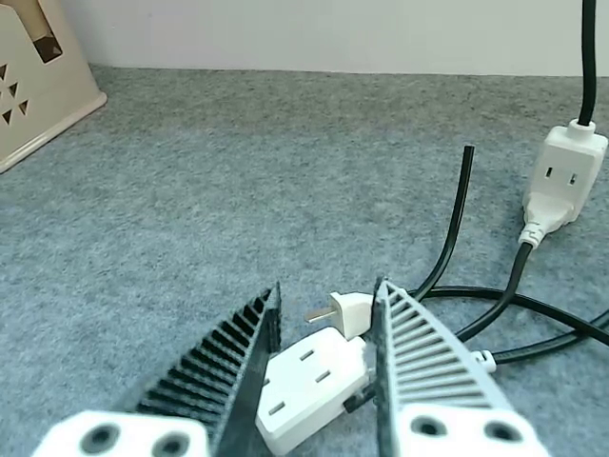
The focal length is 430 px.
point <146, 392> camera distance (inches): 3.4
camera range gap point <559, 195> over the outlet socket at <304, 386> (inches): 2.5
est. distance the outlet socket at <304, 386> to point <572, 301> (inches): 5.3
